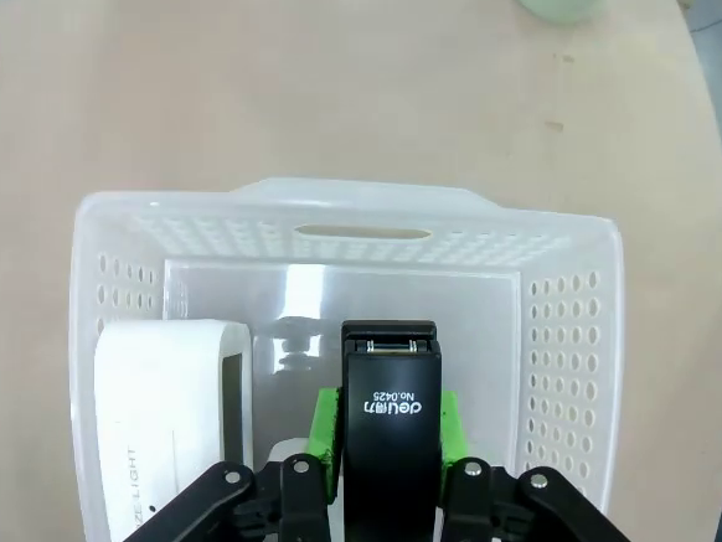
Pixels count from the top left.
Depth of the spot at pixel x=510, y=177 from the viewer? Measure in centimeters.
25.1 cm
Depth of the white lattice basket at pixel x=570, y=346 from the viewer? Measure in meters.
0.186 m
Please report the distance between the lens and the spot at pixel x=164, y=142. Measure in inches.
9.1 in
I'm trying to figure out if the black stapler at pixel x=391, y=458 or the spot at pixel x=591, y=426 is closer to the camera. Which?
The black stapler at pixel x=391, y=458
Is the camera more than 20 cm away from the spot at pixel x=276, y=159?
Yes
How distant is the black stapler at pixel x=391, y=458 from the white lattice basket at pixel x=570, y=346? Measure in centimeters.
11.3 cm
